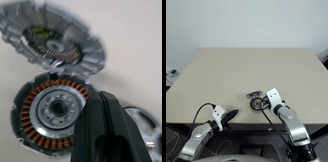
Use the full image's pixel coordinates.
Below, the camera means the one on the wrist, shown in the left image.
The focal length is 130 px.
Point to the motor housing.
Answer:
[49,113]

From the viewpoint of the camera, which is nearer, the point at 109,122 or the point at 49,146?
the point at 109,122

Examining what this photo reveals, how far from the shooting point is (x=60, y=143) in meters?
0.13

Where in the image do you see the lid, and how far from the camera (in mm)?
(53, 45), 120 mm

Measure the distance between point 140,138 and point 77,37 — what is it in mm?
75

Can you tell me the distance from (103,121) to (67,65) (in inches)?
3.54

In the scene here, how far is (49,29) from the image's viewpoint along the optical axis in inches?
3.90

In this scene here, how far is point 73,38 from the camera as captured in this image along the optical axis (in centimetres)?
10.0

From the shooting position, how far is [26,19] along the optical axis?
3.66 inches

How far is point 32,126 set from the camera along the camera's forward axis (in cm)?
13.4

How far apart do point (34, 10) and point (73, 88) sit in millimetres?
98

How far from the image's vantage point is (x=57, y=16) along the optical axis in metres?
0.08

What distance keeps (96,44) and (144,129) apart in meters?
0.11

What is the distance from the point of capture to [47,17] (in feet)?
0.28

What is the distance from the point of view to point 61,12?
0.08 metres

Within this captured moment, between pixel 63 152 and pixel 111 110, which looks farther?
pixel 63 152

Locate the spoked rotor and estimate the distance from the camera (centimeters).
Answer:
(149, 130), 14.7 centimeters

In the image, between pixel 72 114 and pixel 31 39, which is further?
pixel 72 114

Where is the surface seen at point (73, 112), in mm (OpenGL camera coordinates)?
(-8, -35, -146)

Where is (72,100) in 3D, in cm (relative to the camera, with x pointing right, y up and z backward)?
(-1.0, -2.2, -15.4)
